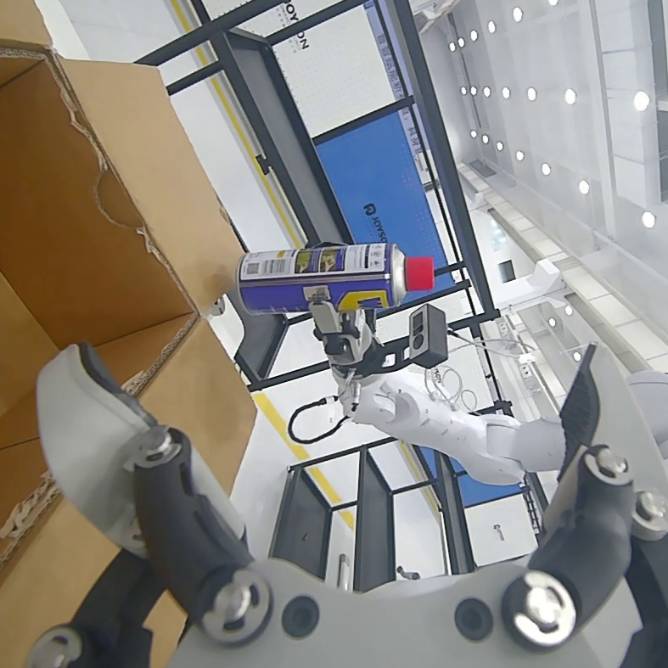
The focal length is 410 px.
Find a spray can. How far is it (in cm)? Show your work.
Pixel: (366, 275)
Opposite edges: (237, 283), (433, 272)
Span in the image = sqrt((433 - 237)**2 + (283 - 272)**2) = 196 px
Real span ~ 20.1 cm
Distance = focal length * real span / span in the image = 410 * 20.1 / 196 = 42.0 cm
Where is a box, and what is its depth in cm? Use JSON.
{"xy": [45, 206], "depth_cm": 32.6}
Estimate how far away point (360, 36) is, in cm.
251.7
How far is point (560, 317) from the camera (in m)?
6.152
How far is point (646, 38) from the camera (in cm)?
408.1
